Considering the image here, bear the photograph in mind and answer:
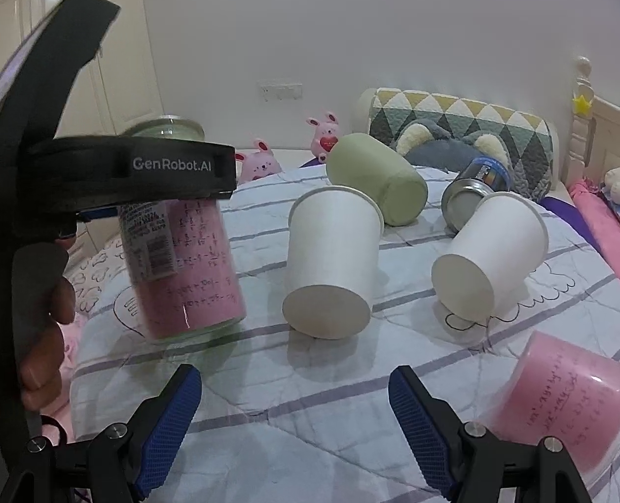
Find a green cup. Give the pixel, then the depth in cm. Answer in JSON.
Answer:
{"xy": [376, 185], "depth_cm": 28.3}

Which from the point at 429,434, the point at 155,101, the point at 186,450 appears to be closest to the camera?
the point at 429,434

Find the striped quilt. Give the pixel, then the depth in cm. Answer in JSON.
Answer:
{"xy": [299, 447], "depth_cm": 12.7}

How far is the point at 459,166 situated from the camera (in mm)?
788

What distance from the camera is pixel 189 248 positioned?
0.147 m

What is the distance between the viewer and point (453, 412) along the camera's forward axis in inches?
3.10

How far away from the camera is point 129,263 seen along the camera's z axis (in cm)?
15.0

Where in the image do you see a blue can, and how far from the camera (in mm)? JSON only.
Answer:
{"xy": [477, 188], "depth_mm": 247}

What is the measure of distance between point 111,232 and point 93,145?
1.961 meters

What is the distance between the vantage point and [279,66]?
1.237m

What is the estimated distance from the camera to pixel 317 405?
5.79 inches

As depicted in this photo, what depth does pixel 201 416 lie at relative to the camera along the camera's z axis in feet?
0.466

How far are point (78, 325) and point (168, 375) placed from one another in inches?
25.93

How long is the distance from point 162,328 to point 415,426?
0.443 ft

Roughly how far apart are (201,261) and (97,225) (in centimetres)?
185.8

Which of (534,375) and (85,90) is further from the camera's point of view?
(85,90)

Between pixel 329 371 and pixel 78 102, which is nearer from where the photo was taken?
pixel 329 371

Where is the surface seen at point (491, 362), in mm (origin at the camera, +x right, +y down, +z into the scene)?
(115, 65, 157)

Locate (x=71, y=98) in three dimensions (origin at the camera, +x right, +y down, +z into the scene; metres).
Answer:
(-1.290, -0.922, 1.152)

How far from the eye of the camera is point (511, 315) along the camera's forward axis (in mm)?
186
